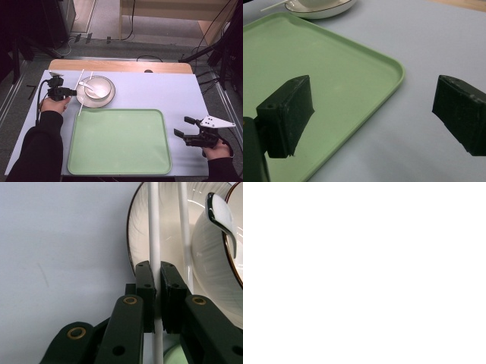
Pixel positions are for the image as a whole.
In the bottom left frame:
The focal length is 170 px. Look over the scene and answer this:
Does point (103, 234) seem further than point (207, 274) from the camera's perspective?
Yes

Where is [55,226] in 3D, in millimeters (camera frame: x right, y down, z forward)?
(-54, -39, 143)

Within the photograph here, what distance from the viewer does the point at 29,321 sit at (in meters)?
0.12

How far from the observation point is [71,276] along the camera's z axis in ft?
0.45

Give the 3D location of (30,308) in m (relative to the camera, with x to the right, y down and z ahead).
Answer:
(-0.065, 0.026, 0.125)

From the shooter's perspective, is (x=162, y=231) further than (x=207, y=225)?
Yes

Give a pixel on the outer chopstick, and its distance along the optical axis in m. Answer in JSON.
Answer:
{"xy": [153, 235], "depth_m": 0.102}

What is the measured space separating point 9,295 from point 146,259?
0.11 m

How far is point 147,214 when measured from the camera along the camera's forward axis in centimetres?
15.8

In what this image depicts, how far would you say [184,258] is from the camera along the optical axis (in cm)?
12.6

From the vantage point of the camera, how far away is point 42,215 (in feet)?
0.47

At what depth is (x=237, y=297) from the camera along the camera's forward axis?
0.334ft

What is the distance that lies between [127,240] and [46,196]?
83 millimetres

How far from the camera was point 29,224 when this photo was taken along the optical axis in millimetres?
137

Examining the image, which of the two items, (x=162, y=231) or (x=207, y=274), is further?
(x=162, y=231)

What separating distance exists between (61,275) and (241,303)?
0.13 metres

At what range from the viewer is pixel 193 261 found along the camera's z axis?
0.13m

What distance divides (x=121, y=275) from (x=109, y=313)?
0.04m
